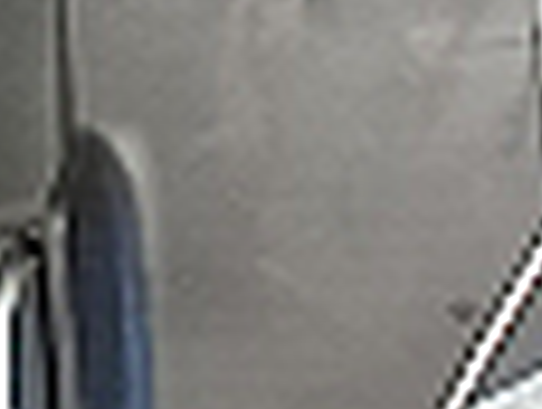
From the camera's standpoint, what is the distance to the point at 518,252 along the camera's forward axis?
39.7cm

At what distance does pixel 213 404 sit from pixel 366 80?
0.165m

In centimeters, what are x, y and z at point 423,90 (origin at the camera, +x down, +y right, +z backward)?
(-5.2, 6.7, -40.8)

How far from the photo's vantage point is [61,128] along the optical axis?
453 mm

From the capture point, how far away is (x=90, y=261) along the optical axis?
389 mm

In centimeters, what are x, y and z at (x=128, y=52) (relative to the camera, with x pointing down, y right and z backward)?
(-7.7, -7.1, -42.5)

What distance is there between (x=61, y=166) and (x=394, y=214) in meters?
0.157

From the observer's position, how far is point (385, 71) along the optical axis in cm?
41.0

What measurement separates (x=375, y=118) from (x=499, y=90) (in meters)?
0.053

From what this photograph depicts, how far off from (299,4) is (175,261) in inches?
5.34

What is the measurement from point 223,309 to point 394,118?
0.384 feet

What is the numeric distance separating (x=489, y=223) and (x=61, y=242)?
18.9 cm

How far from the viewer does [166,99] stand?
0.419 m

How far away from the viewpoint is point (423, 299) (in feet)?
1.305

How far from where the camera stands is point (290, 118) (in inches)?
16.24

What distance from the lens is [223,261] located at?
407 millimetres

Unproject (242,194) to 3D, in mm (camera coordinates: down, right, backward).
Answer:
(-5, -14, -410)

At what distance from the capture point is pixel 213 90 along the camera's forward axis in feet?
1.371
